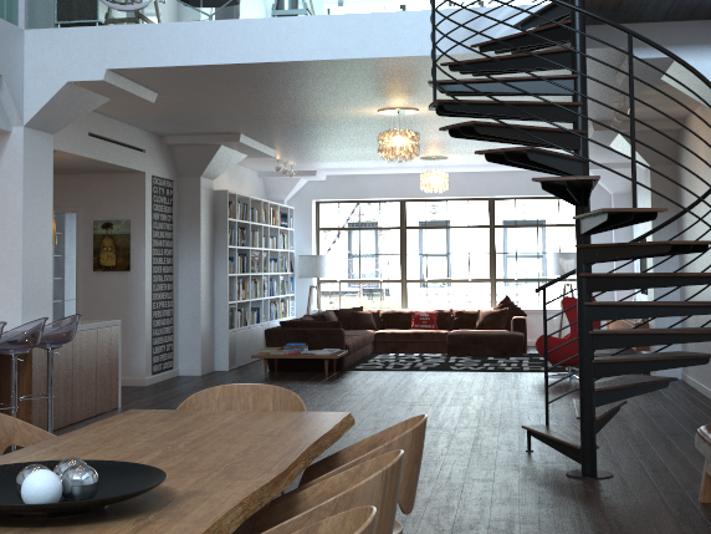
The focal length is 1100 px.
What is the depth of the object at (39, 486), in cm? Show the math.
Edge pixels: (20, 486), (63, 486)
True size ≈ 10.4 cm
Apparent size = 63 − 20 = 43 px
Distance = focal length × true size ÷ apparent size = 1100 × 10.4 ÷ 43 = 266.0 cm
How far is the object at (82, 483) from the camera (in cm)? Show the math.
Edge pixels: (78, 460), (78, 501)
True size ≈ 10.4 cm
Apparent size = 501 − 460 = 41 px
Distance = focal length × true size ÷ apparent size = 1100 × 10.4 ÷ 41 = 279.0 cm
